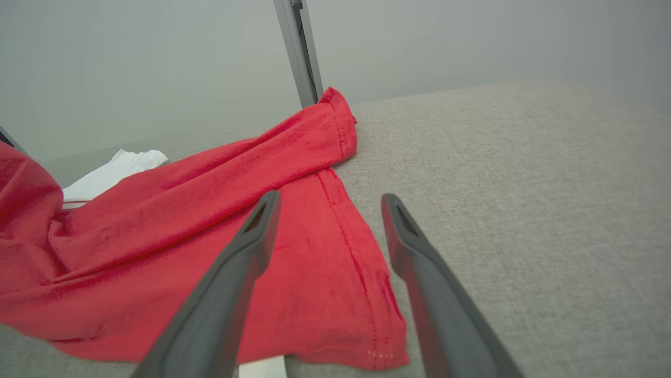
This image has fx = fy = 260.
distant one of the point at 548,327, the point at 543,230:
The point at 543,230
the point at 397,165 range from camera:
22 centimetres
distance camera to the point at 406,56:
57 centimetres
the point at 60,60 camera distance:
60 centimetres
